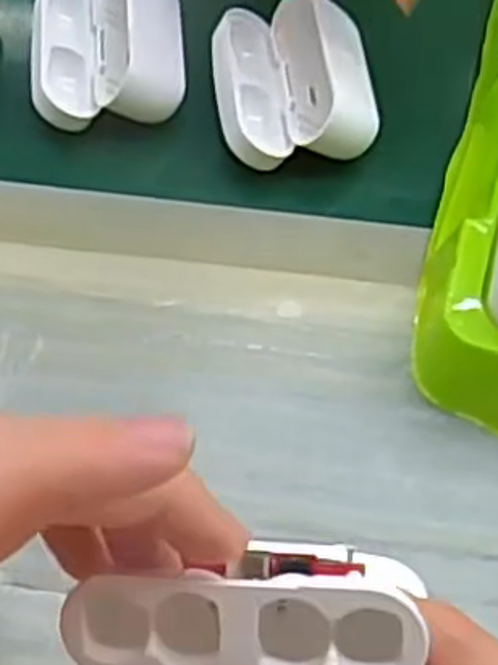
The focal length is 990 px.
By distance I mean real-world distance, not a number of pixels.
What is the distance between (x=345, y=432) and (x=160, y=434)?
16.4 cm

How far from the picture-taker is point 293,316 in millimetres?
313

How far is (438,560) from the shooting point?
27.6 cm

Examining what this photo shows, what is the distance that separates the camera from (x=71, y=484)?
126 mm

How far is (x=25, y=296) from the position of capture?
314 millimetres

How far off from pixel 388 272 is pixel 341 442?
2.54 inches

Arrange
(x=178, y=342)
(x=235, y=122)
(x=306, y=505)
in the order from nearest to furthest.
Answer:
(x=306, y=505), (x=178, y=342), (x=235, y=122)

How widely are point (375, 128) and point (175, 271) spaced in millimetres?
88

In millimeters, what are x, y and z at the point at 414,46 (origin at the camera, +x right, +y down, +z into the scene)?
(62, -107, 385)

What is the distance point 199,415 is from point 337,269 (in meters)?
0.070

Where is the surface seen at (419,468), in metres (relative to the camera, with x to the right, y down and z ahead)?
(0.050, 0.040, 0.290)

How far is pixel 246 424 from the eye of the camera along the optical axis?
0.291 meters

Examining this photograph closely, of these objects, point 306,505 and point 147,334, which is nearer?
point 306,505

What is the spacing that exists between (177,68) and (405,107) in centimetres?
8.4

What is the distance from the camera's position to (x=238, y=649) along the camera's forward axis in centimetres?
16.9

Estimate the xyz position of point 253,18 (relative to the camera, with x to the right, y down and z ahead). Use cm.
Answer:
(0.1, -11.4, 37.0)

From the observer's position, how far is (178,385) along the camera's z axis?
299mm

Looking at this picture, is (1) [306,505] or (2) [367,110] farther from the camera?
(2) [367,110]

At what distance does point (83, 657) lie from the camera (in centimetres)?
17.3

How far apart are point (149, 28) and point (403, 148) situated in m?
0.099

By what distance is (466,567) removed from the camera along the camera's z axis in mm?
276

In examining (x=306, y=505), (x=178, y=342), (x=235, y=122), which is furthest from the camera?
(x=235, y=122)

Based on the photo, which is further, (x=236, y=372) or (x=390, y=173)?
(x=390, y=173)
